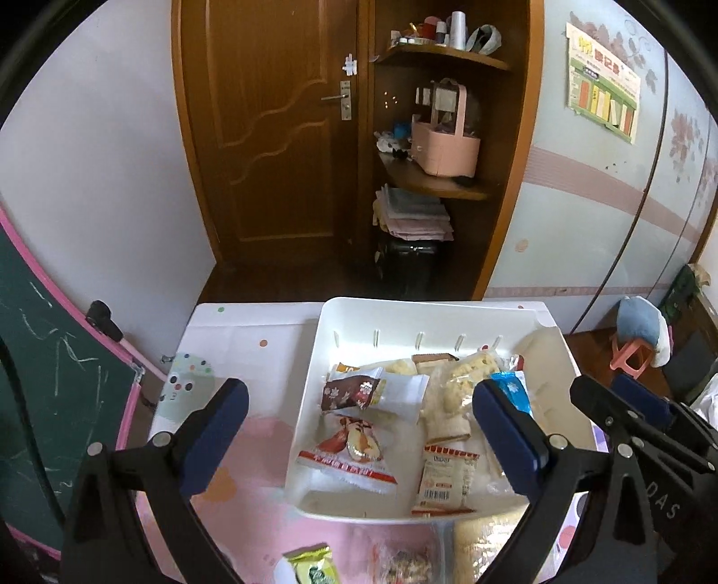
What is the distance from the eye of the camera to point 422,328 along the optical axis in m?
0.35

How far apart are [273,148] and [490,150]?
94.2 centimetres

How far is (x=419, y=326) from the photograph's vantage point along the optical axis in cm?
35.3

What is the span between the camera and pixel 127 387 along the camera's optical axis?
1.379 ft

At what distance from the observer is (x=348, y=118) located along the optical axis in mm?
1017

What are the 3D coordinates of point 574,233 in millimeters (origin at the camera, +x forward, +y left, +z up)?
(750, -794, 258)

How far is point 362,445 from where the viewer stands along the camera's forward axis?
22.6 cm

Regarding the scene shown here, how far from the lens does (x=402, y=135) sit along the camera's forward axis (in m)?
1.00

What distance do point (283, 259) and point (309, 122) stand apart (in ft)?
2.59

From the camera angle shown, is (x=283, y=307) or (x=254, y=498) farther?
(x=283, y=307)

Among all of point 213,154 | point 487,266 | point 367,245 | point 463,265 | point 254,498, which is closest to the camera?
point 254,498

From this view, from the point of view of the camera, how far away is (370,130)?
105.1cm

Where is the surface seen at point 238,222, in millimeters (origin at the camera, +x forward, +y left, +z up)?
(1360, 646, 449)

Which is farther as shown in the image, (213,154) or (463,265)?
(213,154)

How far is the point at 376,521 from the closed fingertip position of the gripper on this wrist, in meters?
0.14

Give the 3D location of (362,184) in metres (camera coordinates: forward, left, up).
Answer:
(1.240, -0.026, 0.575)

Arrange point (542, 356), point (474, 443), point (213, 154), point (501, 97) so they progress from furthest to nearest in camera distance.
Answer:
1. point (213, 154)
2. point (501, 97)
3. point (542, 356)
4. point (474, 443)

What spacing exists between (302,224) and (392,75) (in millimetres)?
889

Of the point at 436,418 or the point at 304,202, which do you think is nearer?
the point at 436,418

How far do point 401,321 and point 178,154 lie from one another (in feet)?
4.31

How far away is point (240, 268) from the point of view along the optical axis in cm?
154.5

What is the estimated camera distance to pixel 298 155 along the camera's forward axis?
113.3 cm

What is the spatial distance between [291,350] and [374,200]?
1098 mm

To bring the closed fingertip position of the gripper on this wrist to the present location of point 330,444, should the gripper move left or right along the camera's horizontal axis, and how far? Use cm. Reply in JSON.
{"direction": "left", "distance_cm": 2.3}

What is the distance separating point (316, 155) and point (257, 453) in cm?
122.9

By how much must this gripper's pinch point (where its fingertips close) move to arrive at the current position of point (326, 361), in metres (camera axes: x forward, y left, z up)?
(0.200, 0.037, -0.035)

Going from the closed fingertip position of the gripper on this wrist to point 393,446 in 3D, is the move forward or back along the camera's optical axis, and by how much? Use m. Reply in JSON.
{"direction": "forward", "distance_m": 0.153}
